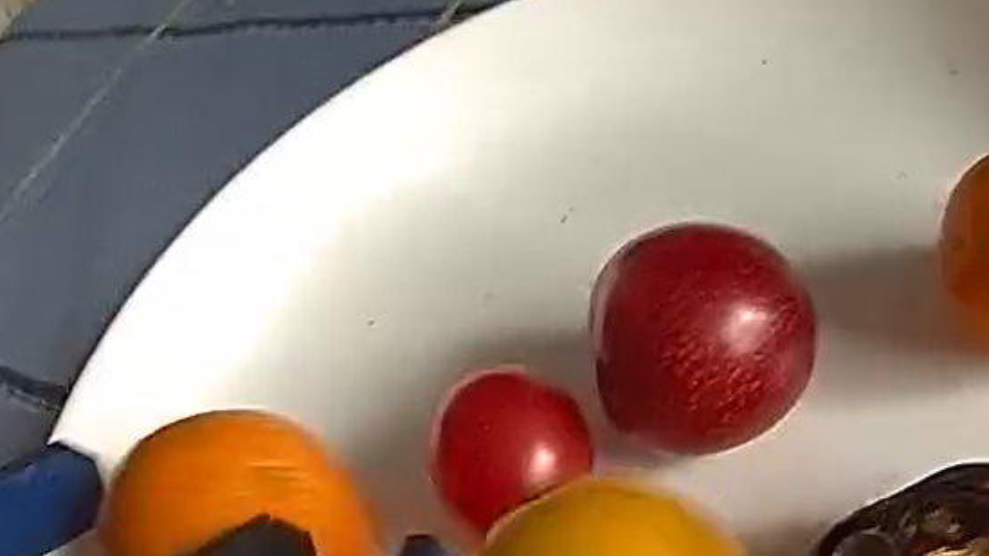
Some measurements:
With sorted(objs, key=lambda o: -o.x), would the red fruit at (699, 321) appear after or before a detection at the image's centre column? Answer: before
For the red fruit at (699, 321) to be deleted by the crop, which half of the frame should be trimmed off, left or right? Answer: right
